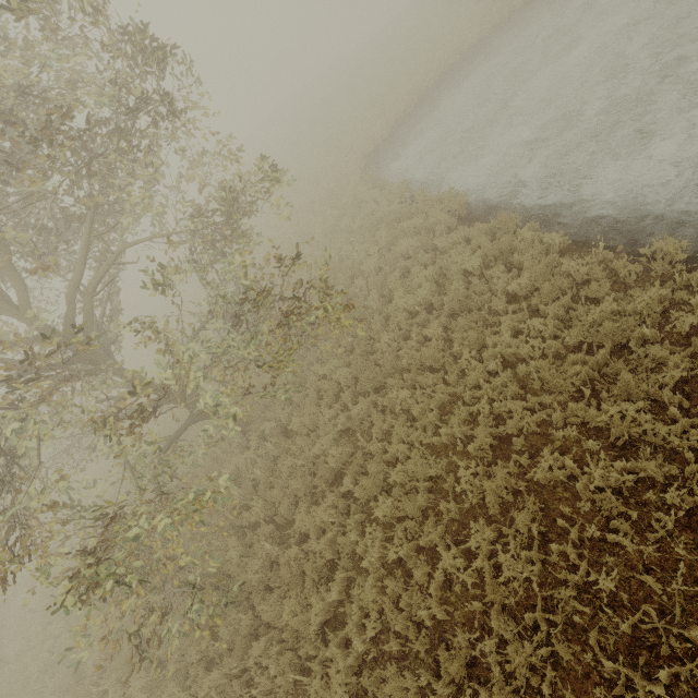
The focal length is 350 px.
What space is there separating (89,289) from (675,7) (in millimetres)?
18144

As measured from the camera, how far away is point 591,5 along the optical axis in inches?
523

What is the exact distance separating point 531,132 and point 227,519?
14738mm

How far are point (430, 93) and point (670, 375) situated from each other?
18564 mm

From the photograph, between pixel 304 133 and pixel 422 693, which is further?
pixel 304 133

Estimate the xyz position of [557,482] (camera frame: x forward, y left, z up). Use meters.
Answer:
(5.61, -3.36, -2.15)

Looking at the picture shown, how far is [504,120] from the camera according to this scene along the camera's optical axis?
12.7m

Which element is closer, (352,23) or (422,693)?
(422,693)

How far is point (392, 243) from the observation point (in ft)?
39.7

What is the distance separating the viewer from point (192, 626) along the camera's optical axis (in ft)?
27.4

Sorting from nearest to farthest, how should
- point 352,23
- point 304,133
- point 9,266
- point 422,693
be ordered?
point 422,693, point 9,266, point 304,133, point 352,23

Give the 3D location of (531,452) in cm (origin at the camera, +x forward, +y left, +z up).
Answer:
(607, -318, -179)

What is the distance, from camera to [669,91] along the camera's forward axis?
896 centimetres

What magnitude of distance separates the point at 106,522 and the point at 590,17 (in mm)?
20826

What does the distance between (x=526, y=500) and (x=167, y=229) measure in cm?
1123

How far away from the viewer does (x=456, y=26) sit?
2036cm

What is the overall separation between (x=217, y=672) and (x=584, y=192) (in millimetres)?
13277

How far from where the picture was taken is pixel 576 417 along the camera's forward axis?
18.0 ft

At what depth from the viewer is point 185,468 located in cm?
1199

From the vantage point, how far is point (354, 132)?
20672mm

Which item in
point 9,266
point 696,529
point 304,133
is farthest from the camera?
point 304,133

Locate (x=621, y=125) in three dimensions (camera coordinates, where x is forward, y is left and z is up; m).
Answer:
(9.28, -7.24, 5.93)
